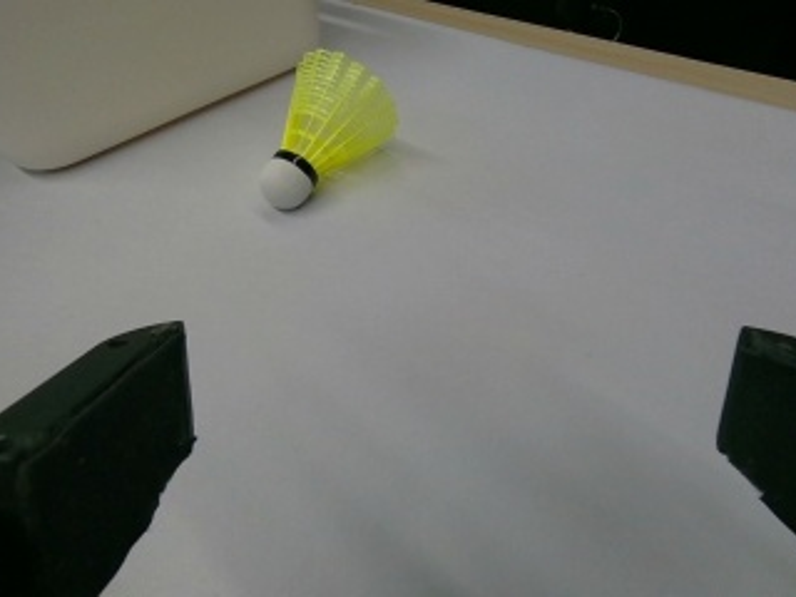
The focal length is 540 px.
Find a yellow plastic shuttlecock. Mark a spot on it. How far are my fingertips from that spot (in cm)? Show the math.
Where the fingertips would meet: at (442, 330), depth ≈ 11.2 cm
Yellow plastic shuttlecock: at (344, 110), depth ≈ 28.3 cm
Forward = object depth - fingertip depth = 28.3 - 11.2 = 17.1 cm
Right of the fingertips ≈ -3.8 cm
Down from the fingertips ≈ -10.5 cm
Total distance = √(forward² + right² + down²) = √(17.1² + (-3.8)² + (-10.5)²) = 20.4 cm
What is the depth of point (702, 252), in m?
0.233
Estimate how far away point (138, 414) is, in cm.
6.3
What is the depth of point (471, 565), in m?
0.152
